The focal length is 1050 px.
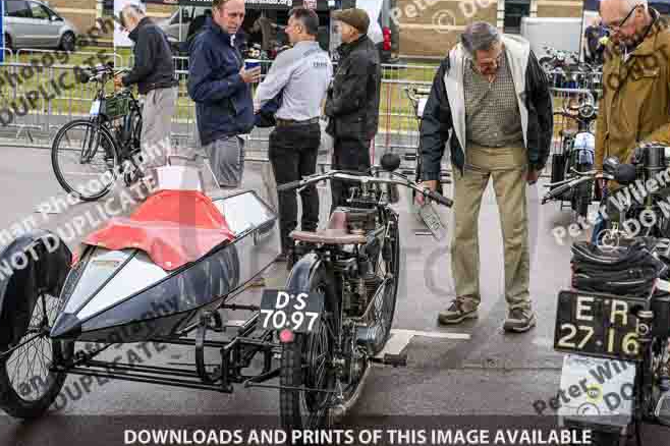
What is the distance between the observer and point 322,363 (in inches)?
181

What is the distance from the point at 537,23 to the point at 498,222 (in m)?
24.3

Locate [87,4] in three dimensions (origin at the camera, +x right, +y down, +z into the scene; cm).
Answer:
(-964, -850, 4110)

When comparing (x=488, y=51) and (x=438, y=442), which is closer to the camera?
(x=438, y=442)

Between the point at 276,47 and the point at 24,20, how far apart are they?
36.7 ft

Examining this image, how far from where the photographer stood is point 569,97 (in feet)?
42.8

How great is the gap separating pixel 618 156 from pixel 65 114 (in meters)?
10.5

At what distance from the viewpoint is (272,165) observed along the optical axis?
26.8 feet

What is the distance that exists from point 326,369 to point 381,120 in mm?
10147

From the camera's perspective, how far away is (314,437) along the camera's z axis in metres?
4.58

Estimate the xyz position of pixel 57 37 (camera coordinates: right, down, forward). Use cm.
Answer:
(-885, -593, 3375)

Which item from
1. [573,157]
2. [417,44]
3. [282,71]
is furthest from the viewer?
[417,44]

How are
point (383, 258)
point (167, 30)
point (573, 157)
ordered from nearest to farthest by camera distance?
point (383, 258) < point (573, 157) < point (167, 30)

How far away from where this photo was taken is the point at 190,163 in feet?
17.0

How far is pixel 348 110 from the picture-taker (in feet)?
26.0

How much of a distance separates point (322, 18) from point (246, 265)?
2582 centimetres

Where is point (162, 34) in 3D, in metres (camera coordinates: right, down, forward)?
(-1.77, -1.94, 10.81)

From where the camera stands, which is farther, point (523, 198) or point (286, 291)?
point (523, 198)

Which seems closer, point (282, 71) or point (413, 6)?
point (282, 71)

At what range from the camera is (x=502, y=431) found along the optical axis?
4979 mm

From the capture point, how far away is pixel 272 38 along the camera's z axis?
87.2 feet

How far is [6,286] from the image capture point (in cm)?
473

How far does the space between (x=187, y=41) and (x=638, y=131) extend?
860 inches
